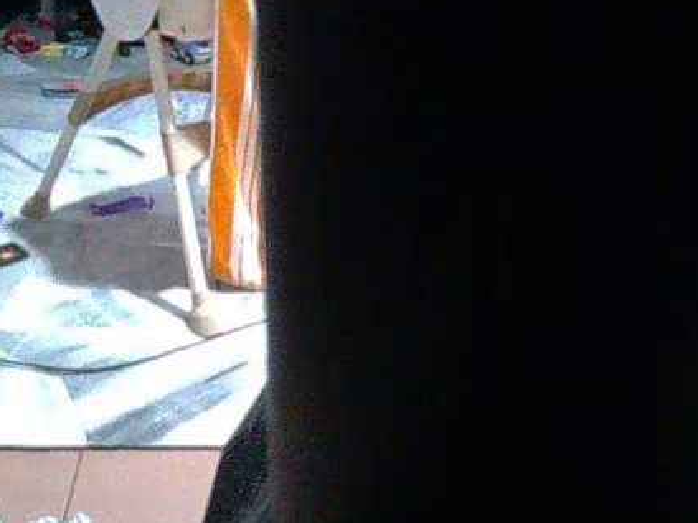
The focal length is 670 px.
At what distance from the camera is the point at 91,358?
1.23m

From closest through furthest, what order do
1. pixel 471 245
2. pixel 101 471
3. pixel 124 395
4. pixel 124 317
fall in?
pixel 471 245 → pixel 101 471 → pixel 124 395 → pixel 124 317

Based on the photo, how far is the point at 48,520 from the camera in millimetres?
928

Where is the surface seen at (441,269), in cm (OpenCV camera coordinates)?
(0.8, 0.1, 6.0)

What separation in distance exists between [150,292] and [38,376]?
0.31 meters

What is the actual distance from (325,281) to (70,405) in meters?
1.19

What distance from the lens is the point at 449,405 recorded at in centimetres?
6.5

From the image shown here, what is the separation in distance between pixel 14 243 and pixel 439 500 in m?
1.65

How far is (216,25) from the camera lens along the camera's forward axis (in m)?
1.22

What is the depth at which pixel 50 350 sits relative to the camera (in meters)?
1.24

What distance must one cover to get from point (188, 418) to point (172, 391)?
0.07m

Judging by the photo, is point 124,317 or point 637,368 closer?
point 637,368

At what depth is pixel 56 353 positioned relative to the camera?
4.051ft

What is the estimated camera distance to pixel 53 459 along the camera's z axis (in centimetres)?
103.1

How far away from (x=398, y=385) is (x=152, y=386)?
1.20m

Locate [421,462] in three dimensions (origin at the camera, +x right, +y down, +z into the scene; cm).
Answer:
(0.7, 2.0, 6.8)

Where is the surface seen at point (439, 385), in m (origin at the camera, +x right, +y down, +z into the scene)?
(0.009, 0.012, 0.065)

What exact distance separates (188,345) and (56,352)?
23.8 cm

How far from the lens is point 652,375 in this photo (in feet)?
0.20

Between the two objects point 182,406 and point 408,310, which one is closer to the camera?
point 408,310

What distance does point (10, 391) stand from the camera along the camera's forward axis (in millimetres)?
1141

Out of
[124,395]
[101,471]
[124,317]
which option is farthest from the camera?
[124,317]
